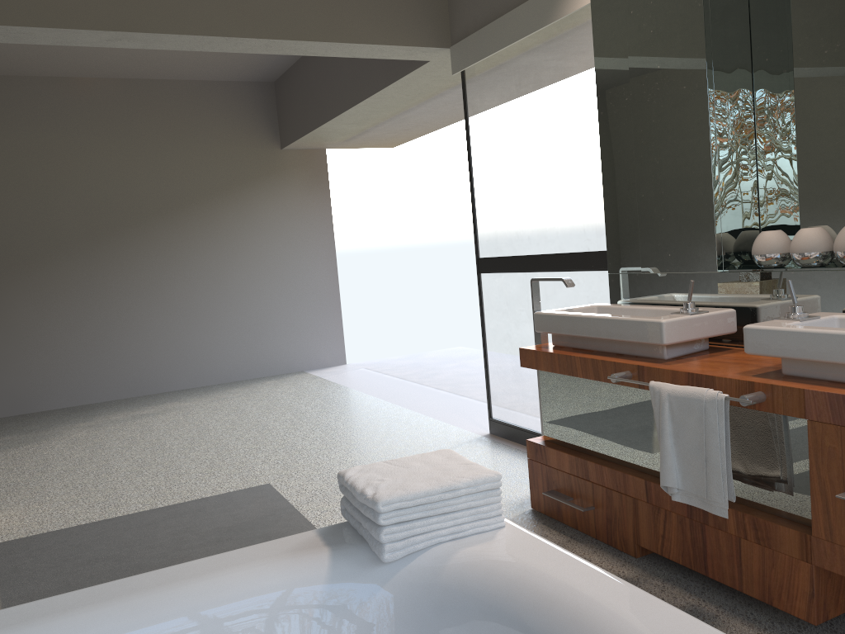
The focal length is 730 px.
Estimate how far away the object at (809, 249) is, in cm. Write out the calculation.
Opposite edges: (789, 246), (833, 246)
True span ≈ 14.6 cm
Span in pixels = 833 - 789 = 44 px
Depth = focal length * true span / span in pixels = 730 * 14.6 / 44 = 242.2 cm
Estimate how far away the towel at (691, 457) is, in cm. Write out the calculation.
Opposite edges: (688, 385), (695, 507)
True span ≈ 36.8 cm
Span in pixels = sqrt((695 - 688)^2 + (507 - 385)^2) = 122 px
Depth = focal length * true span / span in pixels = 730 * 36.8 / 122 = 220.2 cm
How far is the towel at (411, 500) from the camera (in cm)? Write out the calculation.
Opposite edges: (340, 511), (501, 479)
True span ≈ 39.5 cm
Span in pixels = sqrt((501 - 340)^2 + (511 - 479)^2) = 164 px
Depth = focal length * true span / span in pixels = 730 * 39.5 / 164 = 175.8 cm
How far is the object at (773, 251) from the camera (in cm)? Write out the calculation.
Opposite edges: (751, 249), (789, 249)
True span ≈ 13.7 cm
Span in pixels = 789 - 751 = 38 px
Depth = focal length * true span / span in pixels = 730 * 13.7 / 38 = 263.2 cm
